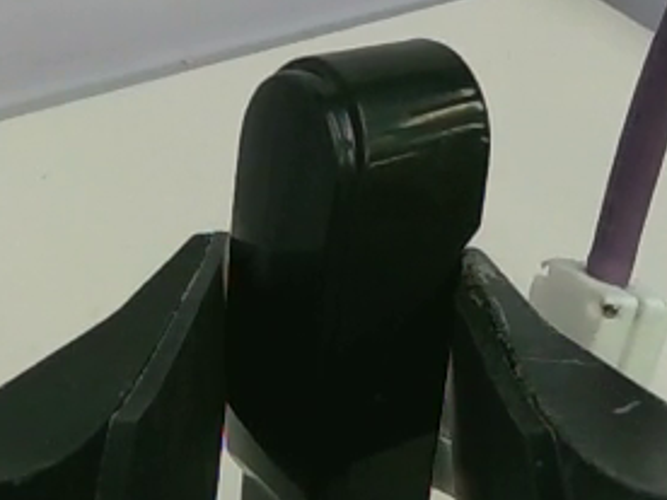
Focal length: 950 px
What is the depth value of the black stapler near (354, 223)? Approx. 114 mm
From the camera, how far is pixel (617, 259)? Approx. 156 mm
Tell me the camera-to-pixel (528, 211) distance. Approx. 620 mm
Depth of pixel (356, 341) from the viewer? Approx. 121 mm
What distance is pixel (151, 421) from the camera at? Approx. 87 mm
